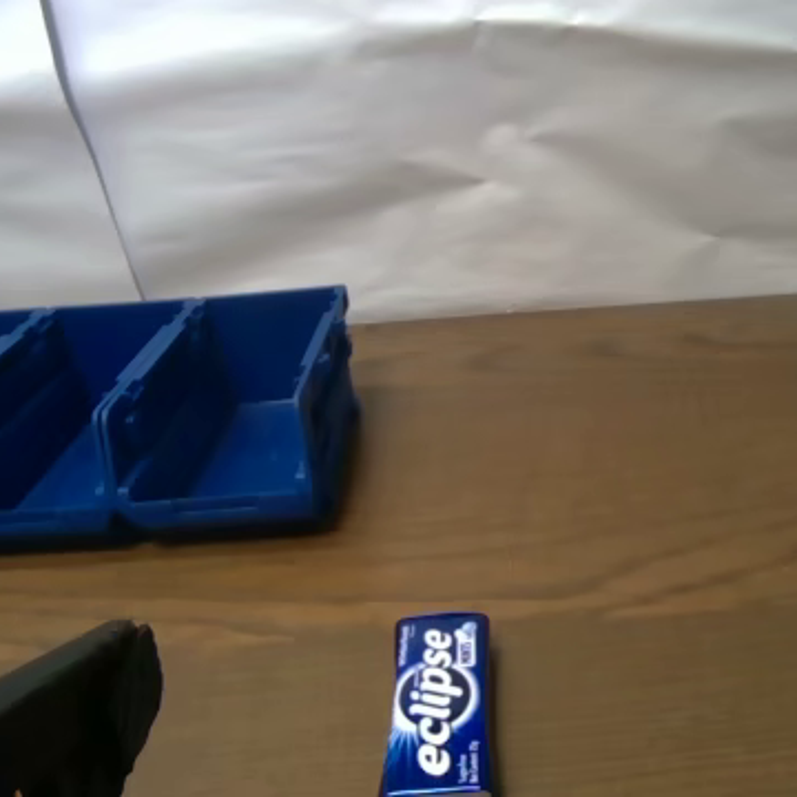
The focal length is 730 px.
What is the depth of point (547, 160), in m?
0.556
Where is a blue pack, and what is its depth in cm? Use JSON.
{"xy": [441, 751], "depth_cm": 24.6}
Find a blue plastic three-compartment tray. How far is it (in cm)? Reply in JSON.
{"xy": [12, 384], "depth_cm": 42.1}
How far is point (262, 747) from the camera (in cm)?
27.7
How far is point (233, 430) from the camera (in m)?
0.475
